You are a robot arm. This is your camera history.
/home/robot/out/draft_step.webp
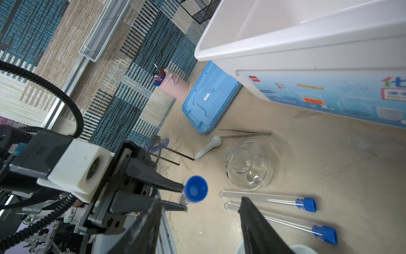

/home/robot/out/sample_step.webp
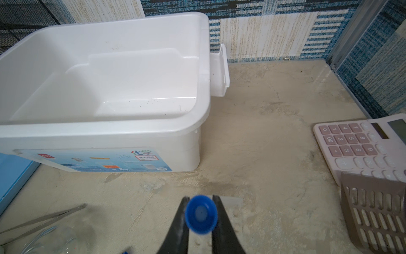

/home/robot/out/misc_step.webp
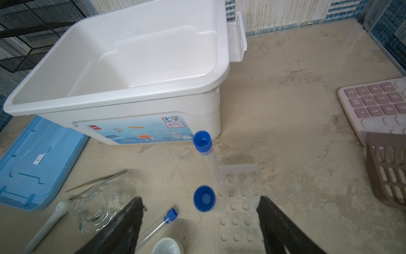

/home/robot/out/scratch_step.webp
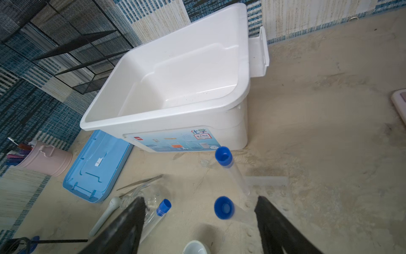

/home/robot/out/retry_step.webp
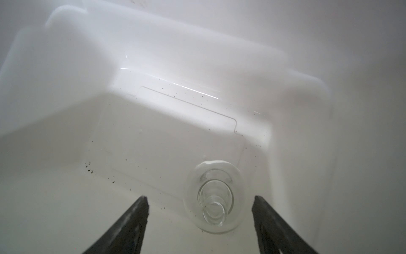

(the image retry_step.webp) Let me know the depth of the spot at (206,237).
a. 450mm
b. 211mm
b
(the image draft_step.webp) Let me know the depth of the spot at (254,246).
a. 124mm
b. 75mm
b
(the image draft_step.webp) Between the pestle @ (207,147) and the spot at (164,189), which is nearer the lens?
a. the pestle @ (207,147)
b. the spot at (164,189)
b
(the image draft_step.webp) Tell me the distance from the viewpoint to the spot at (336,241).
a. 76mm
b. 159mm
b
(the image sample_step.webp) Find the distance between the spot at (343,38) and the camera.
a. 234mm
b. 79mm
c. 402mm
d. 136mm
c
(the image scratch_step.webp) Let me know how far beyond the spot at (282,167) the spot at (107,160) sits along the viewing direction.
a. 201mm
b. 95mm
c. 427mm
a
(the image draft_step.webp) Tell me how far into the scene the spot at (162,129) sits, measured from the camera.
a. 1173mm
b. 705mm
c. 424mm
b
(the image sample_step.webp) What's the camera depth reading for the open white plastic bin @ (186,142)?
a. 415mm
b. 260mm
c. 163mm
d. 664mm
c
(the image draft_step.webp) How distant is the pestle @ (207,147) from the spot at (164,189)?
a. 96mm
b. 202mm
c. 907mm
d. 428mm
b
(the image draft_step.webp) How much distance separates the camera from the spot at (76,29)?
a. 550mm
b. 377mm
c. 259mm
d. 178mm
a
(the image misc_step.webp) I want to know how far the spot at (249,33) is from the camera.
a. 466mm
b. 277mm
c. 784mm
a
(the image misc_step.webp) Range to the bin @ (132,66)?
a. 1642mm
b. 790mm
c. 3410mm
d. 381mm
d
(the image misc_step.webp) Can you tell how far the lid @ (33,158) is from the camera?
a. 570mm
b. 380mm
b
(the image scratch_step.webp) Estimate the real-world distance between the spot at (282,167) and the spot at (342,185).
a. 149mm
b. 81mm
b
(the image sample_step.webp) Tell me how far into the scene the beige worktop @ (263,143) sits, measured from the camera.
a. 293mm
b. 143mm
a
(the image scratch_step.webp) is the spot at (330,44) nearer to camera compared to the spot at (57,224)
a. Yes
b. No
a
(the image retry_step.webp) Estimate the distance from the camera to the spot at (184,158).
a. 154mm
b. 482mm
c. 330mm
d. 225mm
d
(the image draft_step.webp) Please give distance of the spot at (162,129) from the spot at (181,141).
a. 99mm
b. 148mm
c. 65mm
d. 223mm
d
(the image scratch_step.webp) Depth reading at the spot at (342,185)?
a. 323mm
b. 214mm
b
